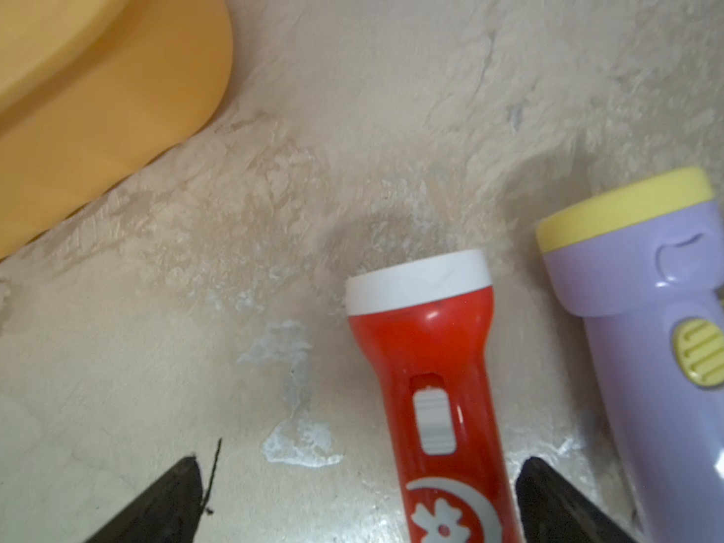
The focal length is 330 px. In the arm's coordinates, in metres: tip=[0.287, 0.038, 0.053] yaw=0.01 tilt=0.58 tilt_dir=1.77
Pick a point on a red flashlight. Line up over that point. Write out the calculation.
Red flashlight: pixel (435, 390)
Spot straight below the gripper: (375, 437)
Error right in the image ≈ 0.020 m
Error up in the image ≈ 0.026 m
Image right, in the arm's axes = (cos(yaw), sin(yaw)) = (cos(0.01), sin(0.01)) = (1.000, 0.010)
Image up, in the arm's axes = (-sin(yaw), cos(yaw)) = (-0.010, 1.000)
Move = error right × image right + error up × image up = 0.020 × (1.000, 0.010) + 0.026 × (-0.010, 1.000) = (0.020, 0.026) m
New position = tip + move = (0.287, 0.038) + (0.020, 0.026) = (0.307, 0.064) m
Distance to move = √(0.020² + 0.026²) = 0.033 m
Lined up before the move (within 0.02 m)? 0.033 ≥ 0.02, so no
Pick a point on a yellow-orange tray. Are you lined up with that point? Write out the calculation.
Yellow-orange tray: pixel (21, 129)
Spot straight below the gripper: (375, 437)
Error right in the image ≈ -0.101 m
Error up in the image ≈ 0.095 m
Image right, in the arm's axes = (cos(yaw), sin(yaw)) = (cos(0.01), sin(0.01)) = (1.000, 0.010)
Image up, in the arm's axes = (-sin(yaw), cos(yaw)) = (-0.010, 1.000)
Move = error right × image right + error up × image up = -0.101 × (1.000, 0.010) + 0.095 × (-0.010, 1.000) = (-0.102, 0.094) m
New position = tip + move = (0.287, 0.038) + (-0.102, 0.094) = (0.185, 0.132) m
Distance to move = √((-0.102)² + 0.094²) = 0.139 m
Lined up (within 0.02 m)? 0.139 ≥ 0.02, so no
